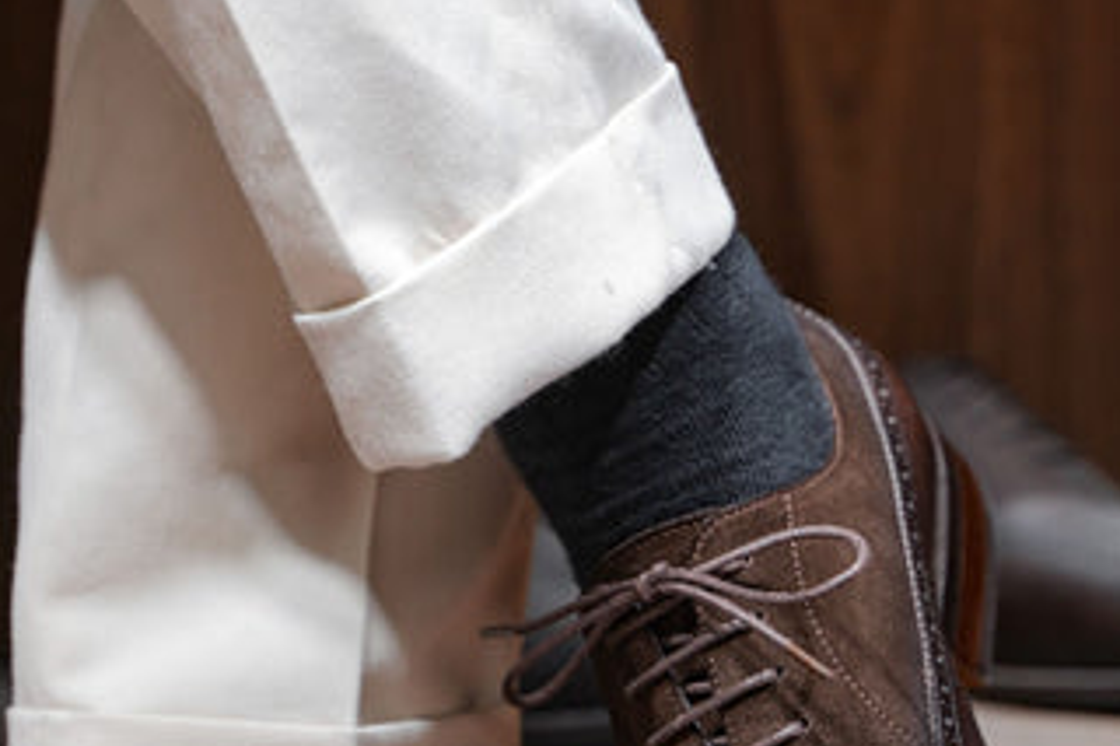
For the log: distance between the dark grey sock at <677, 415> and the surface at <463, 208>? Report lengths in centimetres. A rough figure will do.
9 centimetres.
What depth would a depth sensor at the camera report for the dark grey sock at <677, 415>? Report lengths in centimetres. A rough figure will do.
97 centimetres.
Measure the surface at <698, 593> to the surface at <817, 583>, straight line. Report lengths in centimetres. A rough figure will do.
3 centimetres.
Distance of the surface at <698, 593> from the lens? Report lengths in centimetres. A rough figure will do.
96 centimetres.
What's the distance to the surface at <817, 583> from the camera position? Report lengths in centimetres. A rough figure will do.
97 centimetres.
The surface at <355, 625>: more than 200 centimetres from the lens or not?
No.
